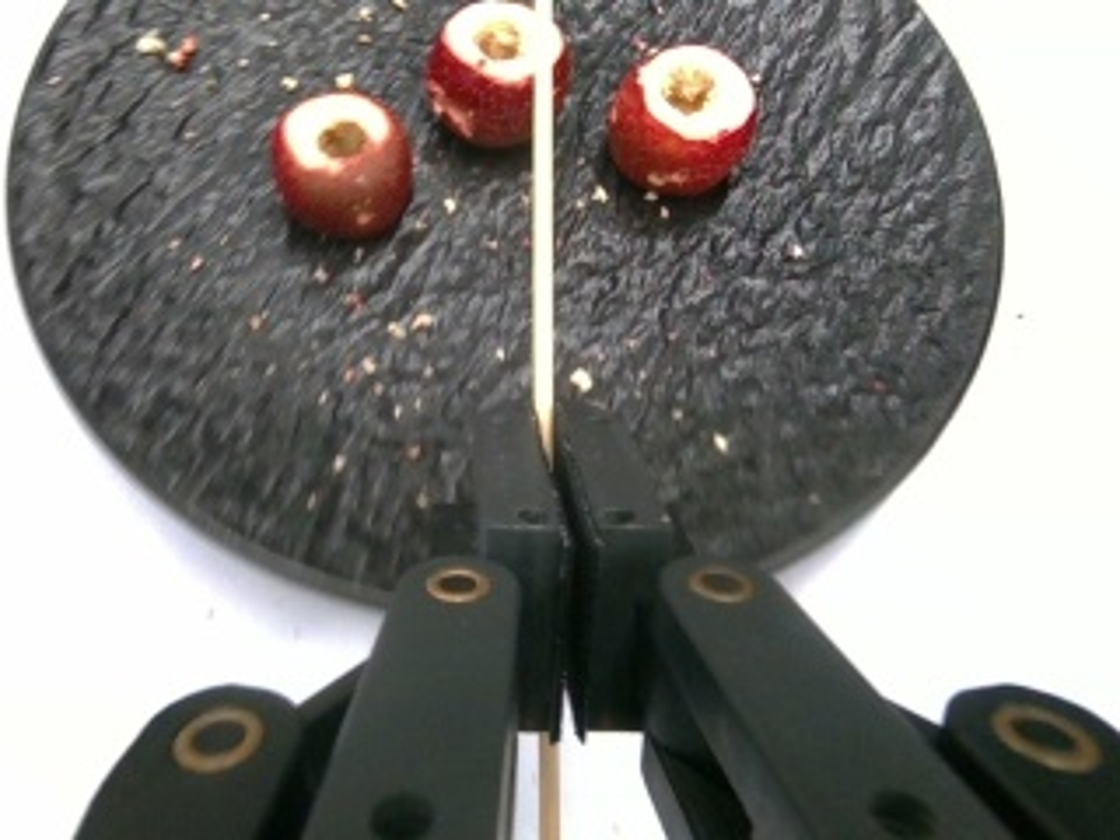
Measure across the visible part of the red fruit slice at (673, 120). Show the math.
Physical size: about 2.9 cm
Edge pixels: (610, 120), (754, 120)
Apparent size = 754 - 610 = 144 px
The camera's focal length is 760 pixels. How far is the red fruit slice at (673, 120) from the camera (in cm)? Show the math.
Depth = focal length * physical size / apparent size = 760 * 2.9 / 144 = 15.3 cm
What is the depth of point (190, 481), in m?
0.132
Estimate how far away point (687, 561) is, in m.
0.074
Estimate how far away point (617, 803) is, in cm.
13.1
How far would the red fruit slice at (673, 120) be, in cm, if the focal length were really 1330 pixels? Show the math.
Depth = focal length * physical size / apparent size = 1330 * 2.9 / 144 = 26.8 cm
